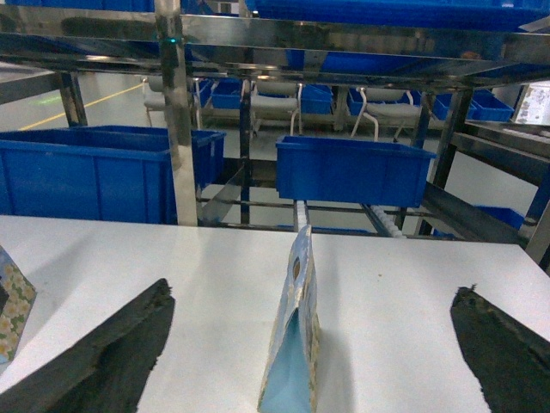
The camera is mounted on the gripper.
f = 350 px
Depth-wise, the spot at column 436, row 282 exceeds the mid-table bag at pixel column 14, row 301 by 119 millimetres.
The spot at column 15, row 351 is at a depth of 390 millimetres.
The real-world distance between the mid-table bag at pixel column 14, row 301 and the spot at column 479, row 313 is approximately 501 millimetres.
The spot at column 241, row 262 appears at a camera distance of 555 millimetres.
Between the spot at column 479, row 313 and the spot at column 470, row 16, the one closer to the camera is the spot at column 479, row 313.
